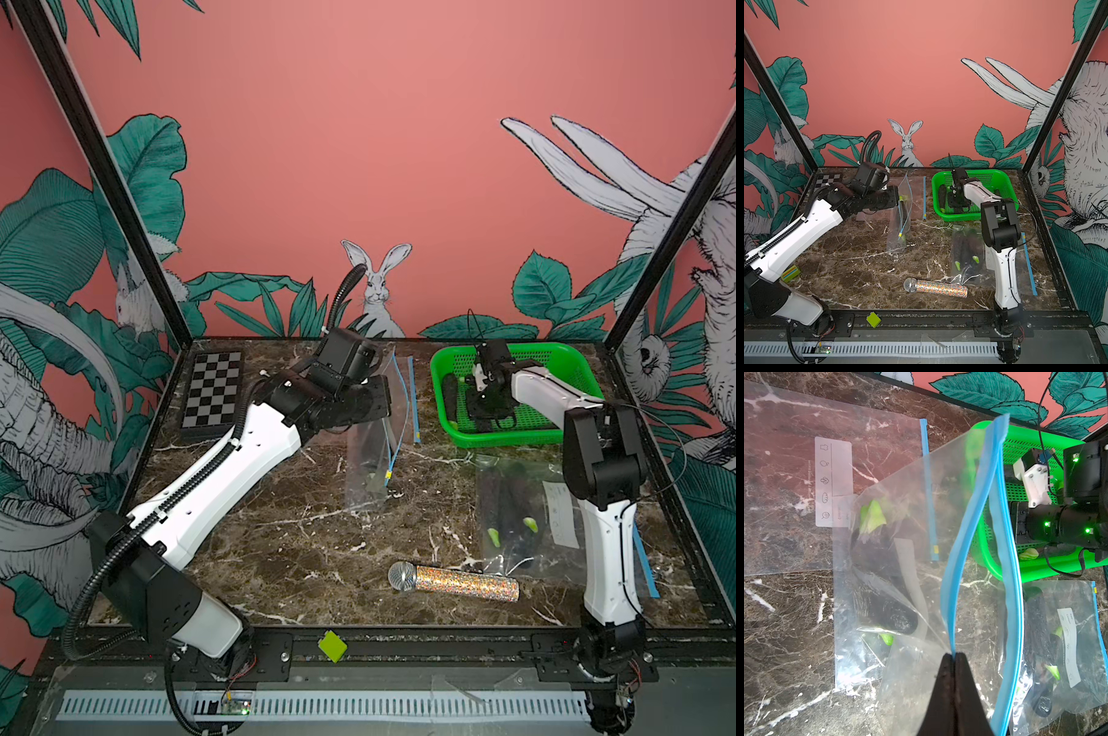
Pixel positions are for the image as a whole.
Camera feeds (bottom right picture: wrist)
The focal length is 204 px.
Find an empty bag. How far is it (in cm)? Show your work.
Position in the image: (778, 481)
Edges: (795, 570), (808, 395)
Size in pixels = sqrt((808 - 795)^2 + (570 - 395)^2) = 175 px
Actual size: about 27.0 cm
Depth = focal length * actual size / size in pixels = 204 * 27.0 / 175 = 31.5 cm
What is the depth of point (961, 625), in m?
0.38
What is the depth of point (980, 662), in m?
0.38
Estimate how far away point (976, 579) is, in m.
0.41
